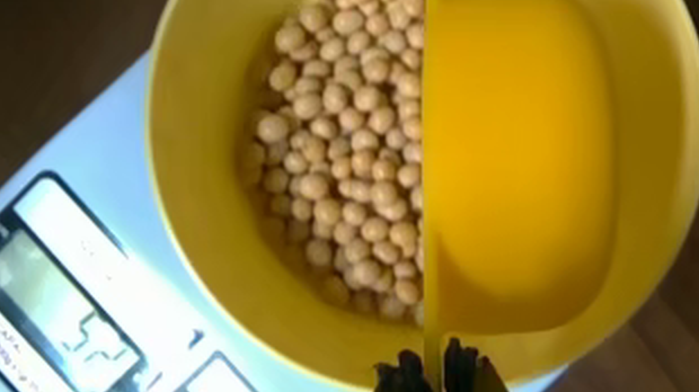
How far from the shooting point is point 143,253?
220 millimetres

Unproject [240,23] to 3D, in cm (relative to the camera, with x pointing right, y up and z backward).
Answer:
(-2.6, 4.1, -17.5)

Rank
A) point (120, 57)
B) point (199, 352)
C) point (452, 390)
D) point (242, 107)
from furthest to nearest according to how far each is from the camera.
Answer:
point (120, 57)
point (199, 352)
point (242, 107)
point (452, 390)

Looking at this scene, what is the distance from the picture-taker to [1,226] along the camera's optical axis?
0.23 metres

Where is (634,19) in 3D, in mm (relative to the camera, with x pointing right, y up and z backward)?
(64, 39, -156)

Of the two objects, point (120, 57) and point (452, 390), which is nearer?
point (452, 390)

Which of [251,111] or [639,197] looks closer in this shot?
[639,197]

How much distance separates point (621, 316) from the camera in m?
0.14

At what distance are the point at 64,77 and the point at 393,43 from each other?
119 mm

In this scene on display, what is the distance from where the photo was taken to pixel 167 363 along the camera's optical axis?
0.22 meters

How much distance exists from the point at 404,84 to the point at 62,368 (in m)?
0.13

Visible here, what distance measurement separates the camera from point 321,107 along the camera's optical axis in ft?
0.61

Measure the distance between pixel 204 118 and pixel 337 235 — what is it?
0.142 feet

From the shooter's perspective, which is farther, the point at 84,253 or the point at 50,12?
the point at 50,12

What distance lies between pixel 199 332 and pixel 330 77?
85 millimetres

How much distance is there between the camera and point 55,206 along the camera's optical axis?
0.732ft

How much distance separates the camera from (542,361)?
148 millimetres

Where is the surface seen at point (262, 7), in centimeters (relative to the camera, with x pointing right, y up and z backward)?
(-2.1, 4.6, -17.9)

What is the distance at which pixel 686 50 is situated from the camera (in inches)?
5.77

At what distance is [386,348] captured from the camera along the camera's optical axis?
6.69 inches

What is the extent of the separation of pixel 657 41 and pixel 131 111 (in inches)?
5.78

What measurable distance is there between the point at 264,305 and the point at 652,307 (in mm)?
135

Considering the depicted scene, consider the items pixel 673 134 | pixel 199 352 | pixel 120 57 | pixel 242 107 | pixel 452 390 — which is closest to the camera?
pixel 452 390
